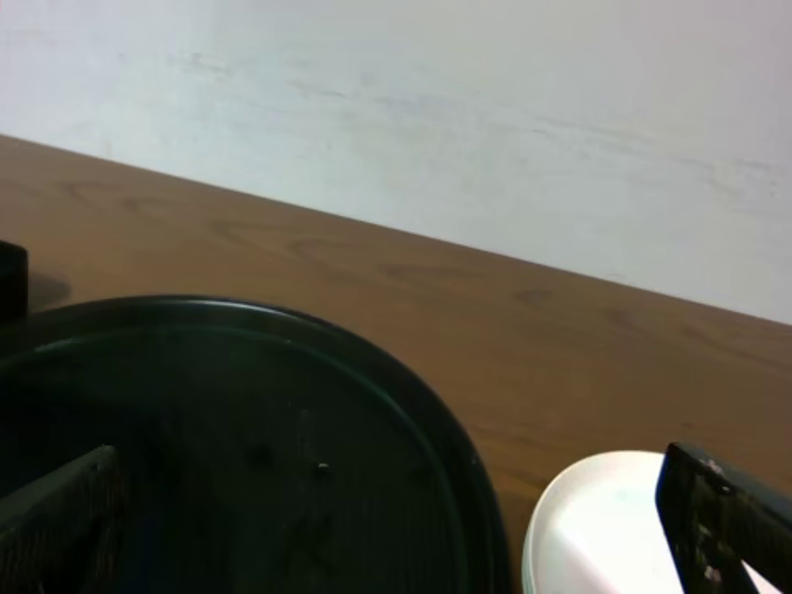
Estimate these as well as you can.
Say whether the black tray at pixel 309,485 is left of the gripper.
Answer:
yes
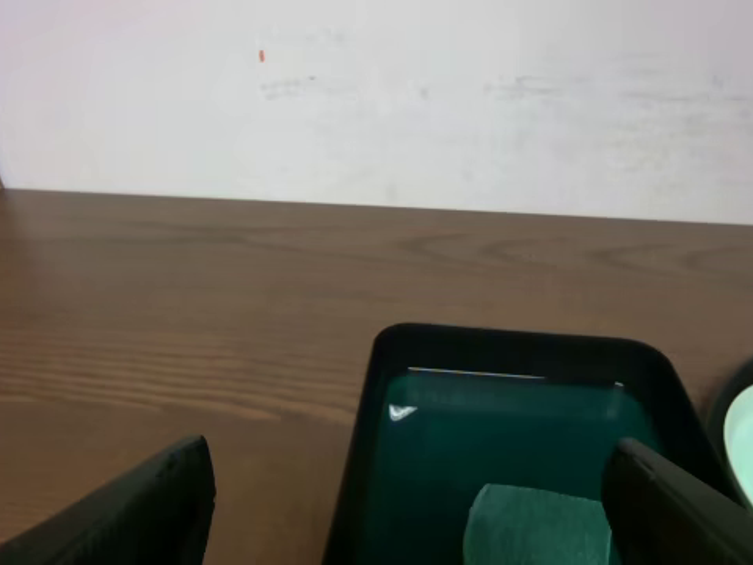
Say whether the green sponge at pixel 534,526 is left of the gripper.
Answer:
no
